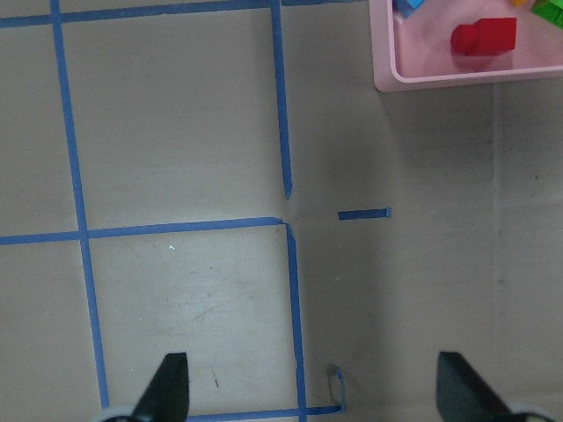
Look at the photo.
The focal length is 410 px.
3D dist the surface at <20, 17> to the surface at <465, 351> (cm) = 64
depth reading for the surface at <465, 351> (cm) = 51
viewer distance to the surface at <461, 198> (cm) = 48
